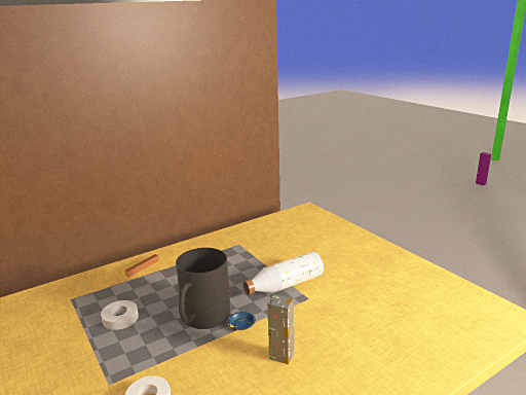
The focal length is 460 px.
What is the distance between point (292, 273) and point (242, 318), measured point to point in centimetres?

approximately 15 centimetres

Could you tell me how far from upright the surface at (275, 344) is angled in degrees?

approximately 0 deg

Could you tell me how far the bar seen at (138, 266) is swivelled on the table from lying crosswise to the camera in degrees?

approximately 53 deg

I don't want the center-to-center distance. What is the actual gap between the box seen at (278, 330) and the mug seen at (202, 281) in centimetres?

approximately 13 centimetres

